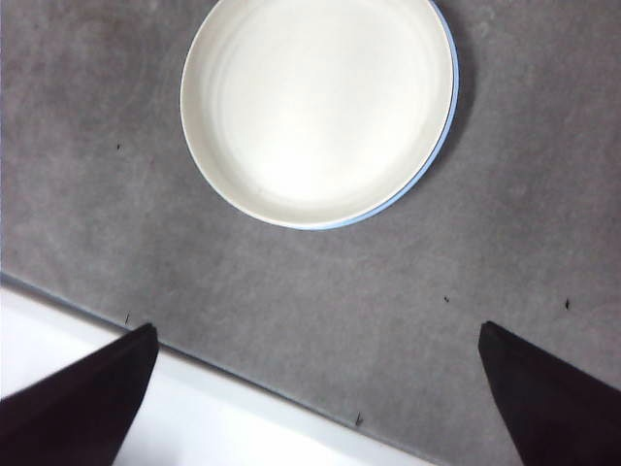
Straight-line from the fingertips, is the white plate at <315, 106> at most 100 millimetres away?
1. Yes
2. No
2. No
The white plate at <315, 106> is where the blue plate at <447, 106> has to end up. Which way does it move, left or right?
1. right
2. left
2. left
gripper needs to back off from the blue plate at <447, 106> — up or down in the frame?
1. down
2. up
1. down
